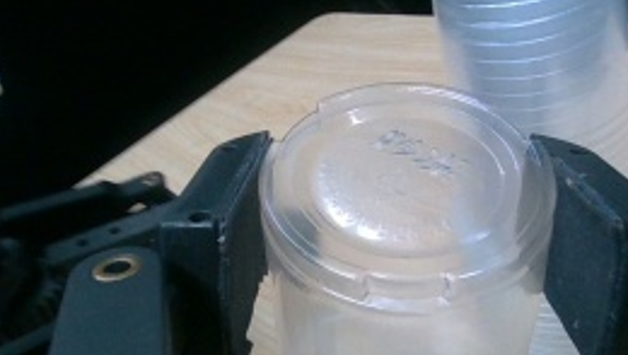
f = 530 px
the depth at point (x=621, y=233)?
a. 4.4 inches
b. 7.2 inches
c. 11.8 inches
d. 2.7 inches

d.

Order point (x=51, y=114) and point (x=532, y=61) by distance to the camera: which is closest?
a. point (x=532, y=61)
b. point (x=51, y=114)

a.

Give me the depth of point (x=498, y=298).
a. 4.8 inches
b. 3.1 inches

b.

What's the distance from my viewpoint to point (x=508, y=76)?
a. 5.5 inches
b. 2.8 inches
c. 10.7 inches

a.

